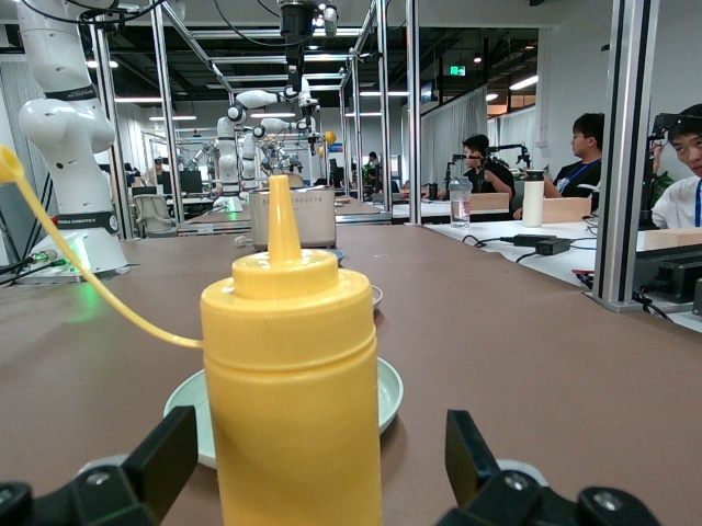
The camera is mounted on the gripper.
Operator: The mint-green plate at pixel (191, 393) sideways from the fingers: how far (centimeters)? Answer in JSON. Count right as positive.
Robot: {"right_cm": -13.2}
Operator: In 3D, how far are the fingertips from the bottle at pixel (289, 329) (centimeters)? Answer in JSON.
Robot: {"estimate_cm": 5.3}
Operator: How far ahead of the fingertips, along the approach axis, is the mint-green plate (centimeters)? Answer in JSON.
Robot: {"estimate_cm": 20.5}
